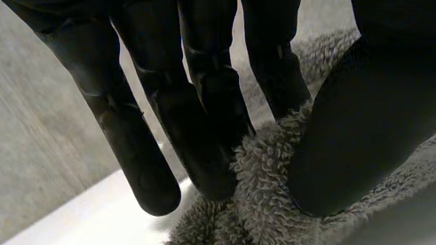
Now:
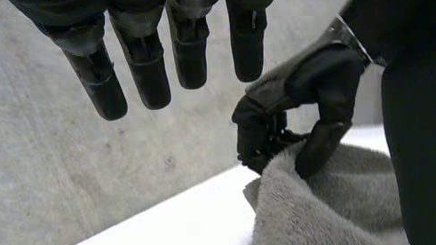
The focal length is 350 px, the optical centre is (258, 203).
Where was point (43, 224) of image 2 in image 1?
[18, 183]
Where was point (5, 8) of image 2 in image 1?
out of view
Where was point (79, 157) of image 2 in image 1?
[48, 94]
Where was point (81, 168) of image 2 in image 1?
[53, 108]
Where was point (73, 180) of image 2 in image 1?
[45, 124]
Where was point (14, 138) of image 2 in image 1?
out of view
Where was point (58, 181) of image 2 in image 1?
[26, 127]
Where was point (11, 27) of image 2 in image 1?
out of view
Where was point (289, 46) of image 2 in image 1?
out of view
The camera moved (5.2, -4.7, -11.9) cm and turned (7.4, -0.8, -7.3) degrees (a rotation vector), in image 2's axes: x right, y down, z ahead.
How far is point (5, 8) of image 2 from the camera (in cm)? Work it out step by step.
In image 1: out of view, so can't triangulate
Depth ≈ 56.5 cm
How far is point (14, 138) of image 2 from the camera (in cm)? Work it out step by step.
In image 1: out of view, so can't triangulate
Depth ≈ 59.3 cm
